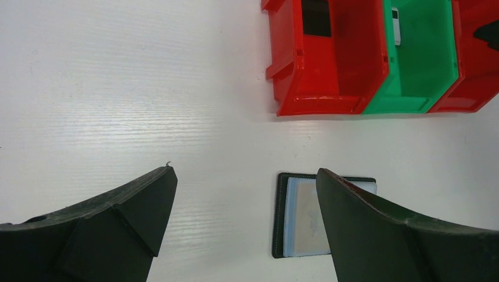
Distance from the end of the fingers to the green tray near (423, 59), please.
A: 36.1 cm
B: 17.3 cm
A
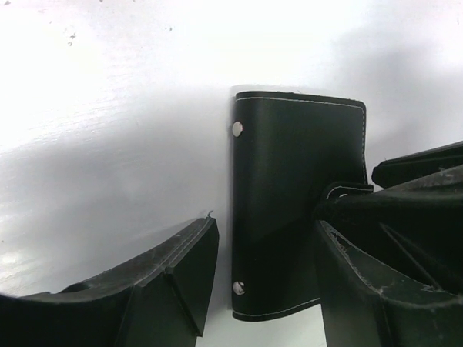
Distance from the end of the fingers to the black card holder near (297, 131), please.
A: 4.6 cm
B: 8.5 cm
A
